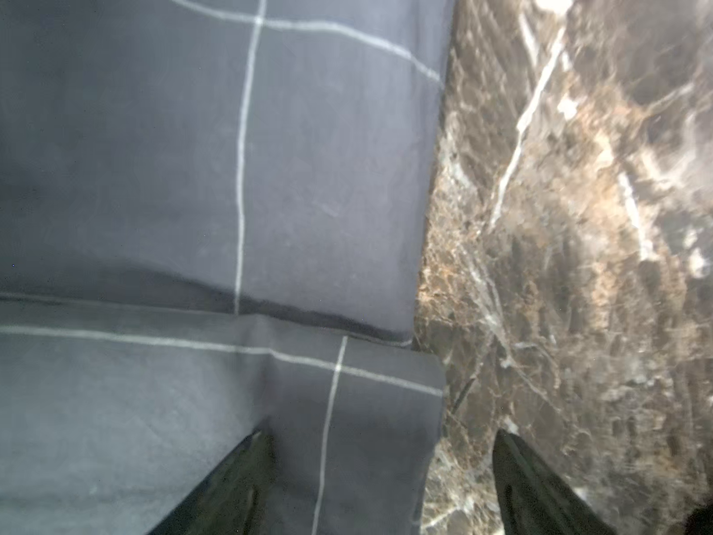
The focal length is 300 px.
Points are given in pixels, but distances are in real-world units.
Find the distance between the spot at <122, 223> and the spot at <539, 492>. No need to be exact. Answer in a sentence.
It's about 129mm.
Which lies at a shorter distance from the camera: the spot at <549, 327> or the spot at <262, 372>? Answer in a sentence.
I'd say the spot at <262, 372>.
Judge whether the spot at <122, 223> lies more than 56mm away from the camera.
yes
